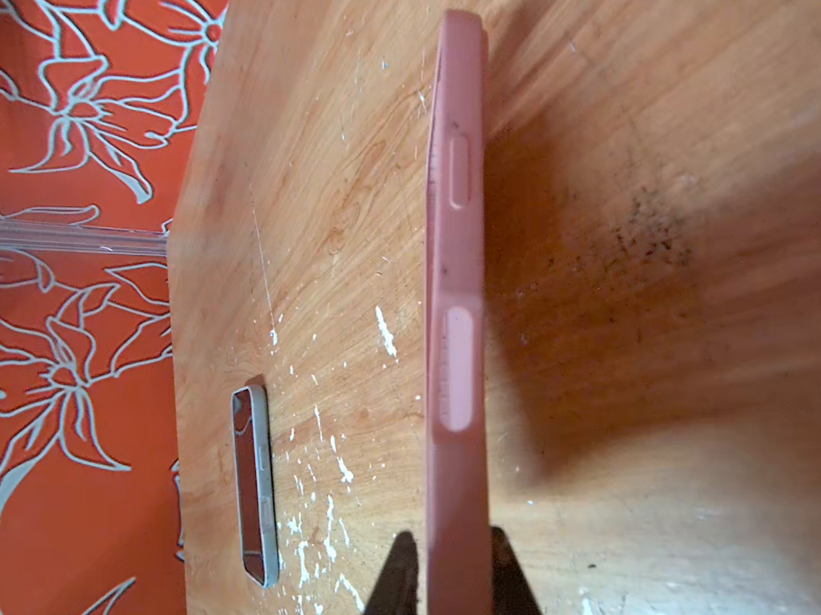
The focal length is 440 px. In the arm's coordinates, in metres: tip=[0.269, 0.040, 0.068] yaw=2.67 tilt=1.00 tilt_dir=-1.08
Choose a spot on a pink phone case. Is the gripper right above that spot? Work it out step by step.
Pink phone case: at (461, 570)
Going straight down, the gripper lands at: (591, 488)
Offset right in the picture ≈ 0.022 m (as if seen from straight overhead; perspective puts the point's pixel left of the landing spot)
Offset up in the picture ≈ 0.009 m (as if seen from straight overhead; perspective puts the point's pixel below the landing spot)
Picture right, in the arm's axes = (cos(yaw), sin(yaw)) = (cos(2.67), sin(2.67)) = (-0.891, 0.454)
Picture up, in the arm's axes = (-sin(yaw), cos(yaw)) = (-0.454, -0.891)
Move = offset right × picture right + offset up × picture up = 0.022 × (-0.891, 0.454) + 0.009 × (-0.454, -0.891) = (-0.024, 0.002) m
Goal = tip + move = (0.269, 0.040) + (-0.024, 0.002) = (0.245, 0.042) m
Distance to move = √((-0.024)² + 0.002²) = 0.024 m
Lined up (within 0.02 m)? 0.024 ≥ 0.02, so no
